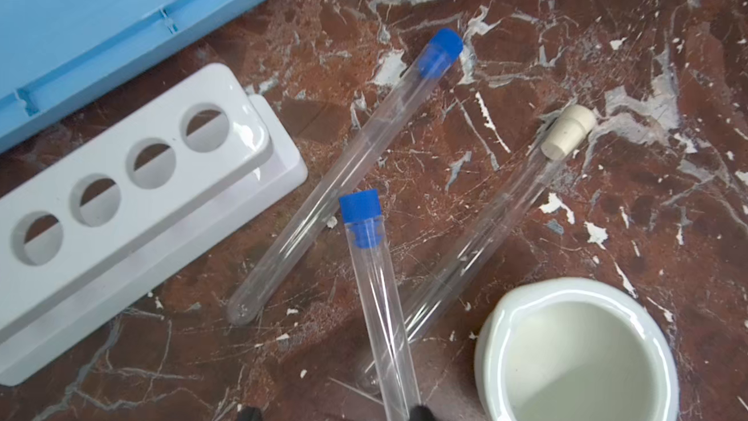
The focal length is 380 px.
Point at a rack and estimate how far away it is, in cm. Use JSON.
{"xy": [66, 220], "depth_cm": 12.9}
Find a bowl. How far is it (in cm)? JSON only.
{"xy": [578, 391], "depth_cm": 16.2}
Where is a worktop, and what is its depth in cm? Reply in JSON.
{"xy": [739, 48], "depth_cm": 20.1}
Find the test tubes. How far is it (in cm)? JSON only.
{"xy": [341, 176], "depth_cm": 18.5}
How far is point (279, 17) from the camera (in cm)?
19.7
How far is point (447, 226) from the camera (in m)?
0.183
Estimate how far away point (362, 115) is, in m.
0.190
